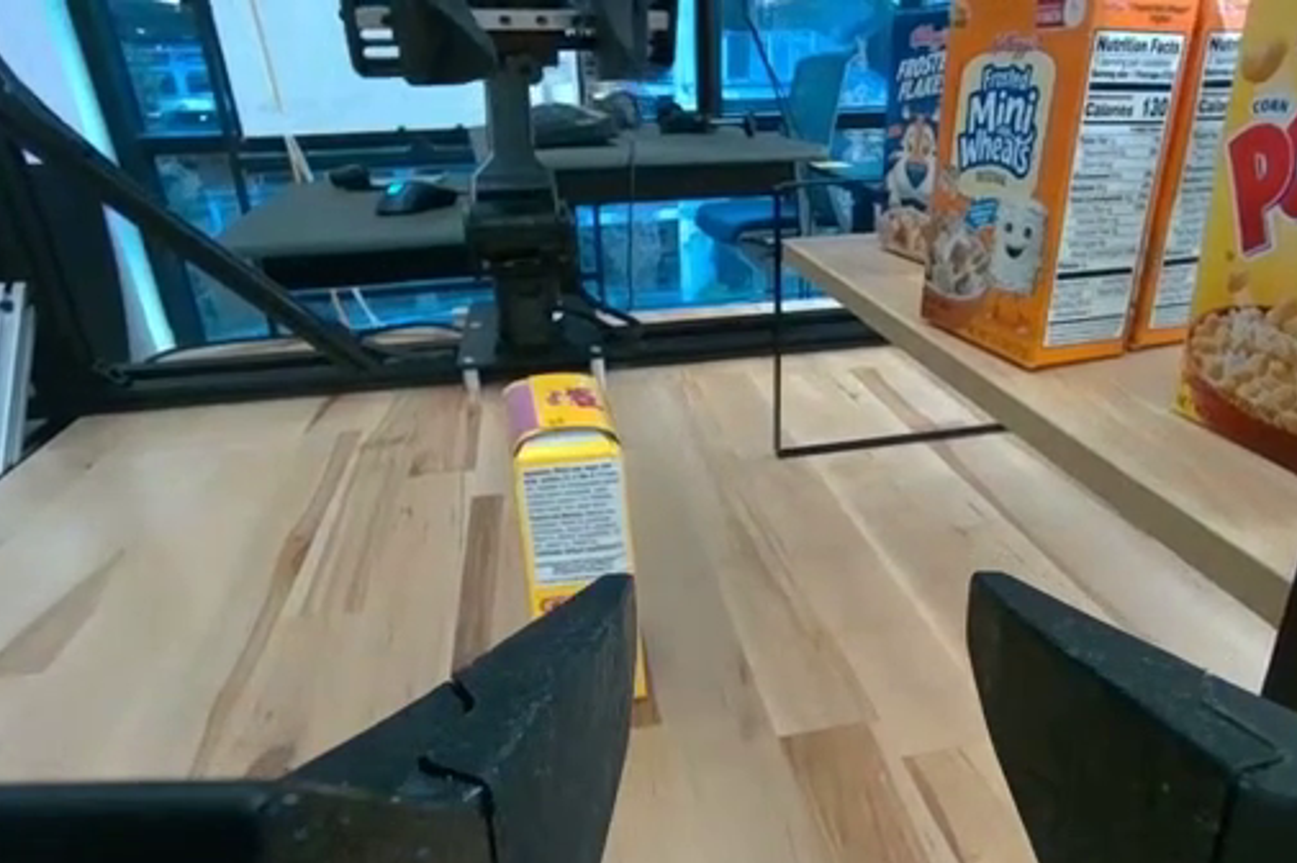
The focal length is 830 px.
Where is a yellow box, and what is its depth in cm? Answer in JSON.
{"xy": [568, 450], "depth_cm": 29.8}
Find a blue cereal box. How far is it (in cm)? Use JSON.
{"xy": [910, 157], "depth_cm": 43.4}
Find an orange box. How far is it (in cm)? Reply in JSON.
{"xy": [1167, 273], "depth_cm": 29.1}
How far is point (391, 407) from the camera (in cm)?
67.3
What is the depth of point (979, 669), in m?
0.10
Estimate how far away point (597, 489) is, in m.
0.31
